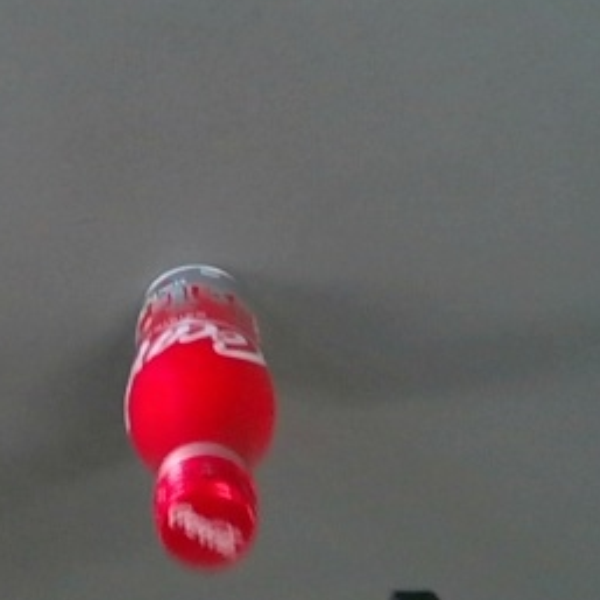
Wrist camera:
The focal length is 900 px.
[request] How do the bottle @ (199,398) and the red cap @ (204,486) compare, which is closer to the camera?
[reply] red cap
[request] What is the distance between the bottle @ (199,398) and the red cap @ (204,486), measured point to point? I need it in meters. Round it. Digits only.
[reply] 0.04
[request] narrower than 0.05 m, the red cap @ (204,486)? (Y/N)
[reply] Y
